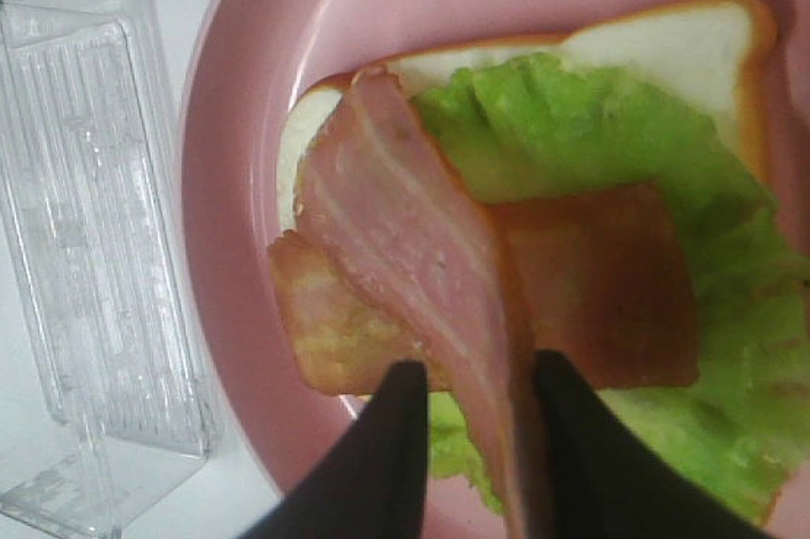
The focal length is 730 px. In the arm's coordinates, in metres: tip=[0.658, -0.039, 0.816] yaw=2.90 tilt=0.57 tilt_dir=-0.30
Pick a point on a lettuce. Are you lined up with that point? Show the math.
Lettuce: pixel (610, 145)
Spot straight below the gripper: (560, 321)
Gap right in the image: about 0.004 m
Gap up in the image: about 0.036 m
Image right, in the arm's axes = (cos(yaw), sin(yaw)) = (cos(2.90), sin(2.90)) = (-0.971, 0.239)
Image up, in the arm's axes = (-sin(yaw), cos(yaw)) = (-0.239, -0.971)
Move = gap right * image right + gap up * image up = 0.004 * (-0.971, 0.239) + 0.036 * (-0.239, -0.971) = (-0.012, -0.034) m
Target = tip + move = (0.658, -0.039) + (-0.012, -0.034) = (0.646, -0.073) m
Distance to move = sqrt((-0.012)^2 + (-0.034)^2) = 0.036 m
Lined up (within 0.02 m)? 0.036 >= 0.02, so no
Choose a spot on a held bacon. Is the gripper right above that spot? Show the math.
Held bacon: pixel (421, 249)
Spot straight below the gripper: (560, 321)
Gap right in the image: about -0.015 m
Gap up in the image: about 0.022 m
Image right, in the arm's axes = (cos(yaw), sin(yaw)) = (cos(2.90), sin(2.90)) = (-0.971, 0.239)
Image up, in the arm's axes = (-sin(yaw), cos(yaw)) = (-0.239, -0.971)
Move = gap right * image right + gap up * image up = -0.015 * (-0.971, 0.239) + 0.022 * (-0.239, -0.971) = (0.009, -0.025) m
Target = tip + move = (0.658, -0.039) + (0.009, -0.025) = (0.667, -0.064) m
Distance to move = sqrt(0.009^2 + (-0.025)^2) = 0.027 m
Lined up (within 0.02 m)? 0.027 >= 0.02, so no
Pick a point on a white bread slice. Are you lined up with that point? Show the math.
White bread slice: pixel (661, 43)
Spot straight below the gripper: (560, 321)
Gap right in the image: about 0.009 m
Gap up in the image: about 0.056 m
Image right, in the arm's axes = (cos(yaw), sin(yaw)) = (cos(2.90), sin(2.90)) = (-0.971, 0.239)
Image up, in the arm's axes = (-sin(yaw), cos(yaw)) = (-0.239, -0.971)
Move = gap right * image right + gap up * image up = 0.009 * (-0.971, 0.239) + 0.056 * (-0.239, -0.971) = (-0.022, -0.052) m
Target = tip + move = (0.658, -0.039) + (-0.022, -0.052) = (0.636, -0.091) m
Distance to move = sqrt((-0.022)^2 + (-0.052)^2) = 0.056 m
Lined up (within 0.02 m)? 0.056 >= 0.02, so no
